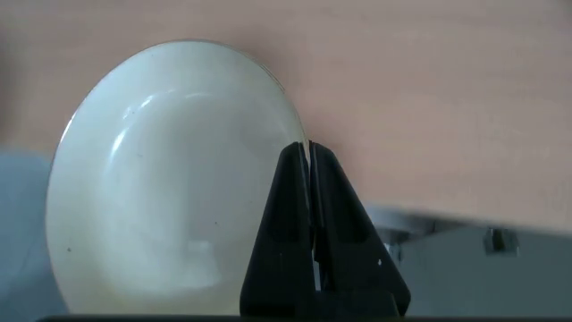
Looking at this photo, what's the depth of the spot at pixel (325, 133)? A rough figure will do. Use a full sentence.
The spot at pixel (325, 133) is at a depth of 23 cm.
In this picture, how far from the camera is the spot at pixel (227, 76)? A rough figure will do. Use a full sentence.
In camera coordinates, the spot at pixel (227, 76) has a depth of 16 cm.
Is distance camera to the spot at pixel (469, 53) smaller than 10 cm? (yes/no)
no
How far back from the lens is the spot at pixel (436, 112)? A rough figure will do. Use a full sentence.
The spot at pixel (436, 112) lies at roughly 23 cm from the camera.
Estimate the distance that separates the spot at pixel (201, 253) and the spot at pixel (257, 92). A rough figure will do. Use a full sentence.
From the spot at pixel (201, 253) to the spot at pixel (257, 92) it is 9 cm.
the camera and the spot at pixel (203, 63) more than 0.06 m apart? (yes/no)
yes
